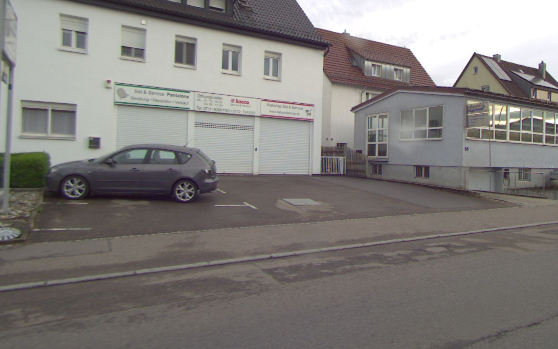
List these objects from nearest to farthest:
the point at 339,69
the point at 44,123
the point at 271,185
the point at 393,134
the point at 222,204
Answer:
the point at 222,204 → the point at 271,185 → the point at 44,123 → the point at 393,134 → the point at 339,69

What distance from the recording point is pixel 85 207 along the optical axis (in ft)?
30.7

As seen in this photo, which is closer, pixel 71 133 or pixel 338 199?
pixel 338 199

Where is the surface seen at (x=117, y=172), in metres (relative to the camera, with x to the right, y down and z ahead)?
(-4.10, -0.07, 10.62)

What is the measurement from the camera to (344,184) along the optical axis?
49.2 ft

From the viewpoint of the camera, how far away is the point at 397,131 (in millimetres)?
22329

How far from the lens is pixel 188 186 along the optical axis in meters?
10.9

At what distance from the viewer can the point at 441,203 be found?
11678mm

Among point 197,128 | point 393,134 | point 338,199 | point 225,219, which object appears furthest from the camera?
point 393,134

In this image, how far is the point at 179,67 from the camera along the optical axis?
17691 mm

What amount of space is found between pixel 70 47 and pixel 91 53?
27.8 inches

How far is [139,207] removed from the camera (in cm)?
964

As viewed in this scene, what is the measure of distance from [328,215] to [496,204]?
5.98m

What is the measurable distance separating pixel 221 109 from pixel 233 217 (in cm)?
1059

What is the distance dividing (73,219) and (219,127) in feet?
35.2

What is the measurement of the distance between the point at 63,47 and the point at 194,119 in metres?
5.53

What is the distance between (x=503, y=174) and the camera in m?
19.8

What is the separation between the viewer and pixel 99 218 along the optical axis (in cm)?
863

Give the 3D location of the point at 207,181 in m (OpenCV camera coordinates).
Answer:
(-1.93, 0.17, 11.13)

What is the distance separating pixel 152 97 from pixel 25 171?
22.4ft

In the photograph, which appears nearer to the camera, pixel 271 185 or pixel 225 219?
pixel 225 219

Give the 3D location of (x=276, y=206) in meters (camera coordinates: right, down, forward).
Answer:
(-0.04, 0.78, 10.26)

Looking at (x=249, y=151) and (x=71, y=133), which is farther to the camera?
(x=249, y=151)
